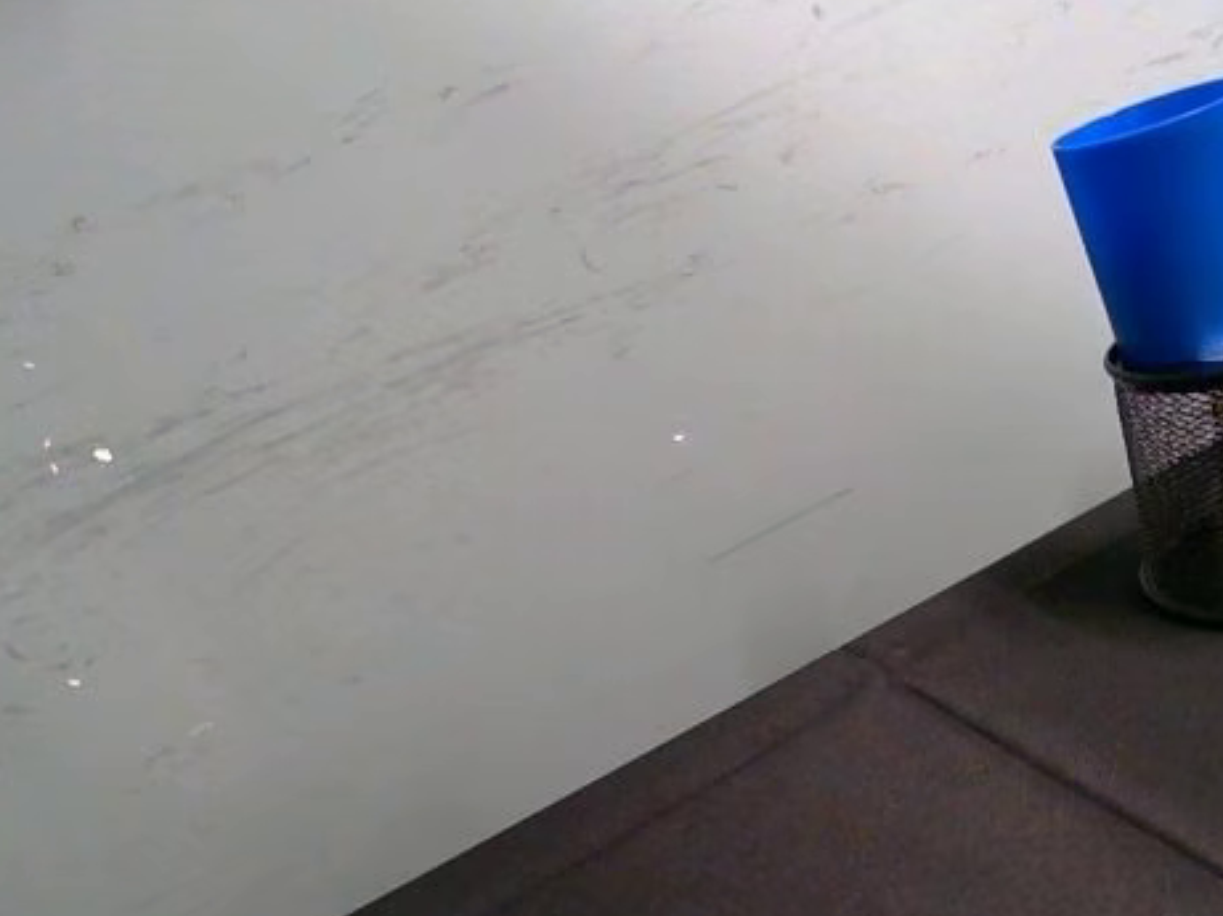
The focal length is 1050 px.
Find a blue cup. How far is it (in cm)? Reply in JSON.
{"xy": [1160, 176], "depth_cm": 33.4}
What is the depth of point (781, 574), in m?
0.76
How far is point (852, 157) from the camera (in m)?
0.68
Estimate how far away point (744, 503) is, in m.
0.74
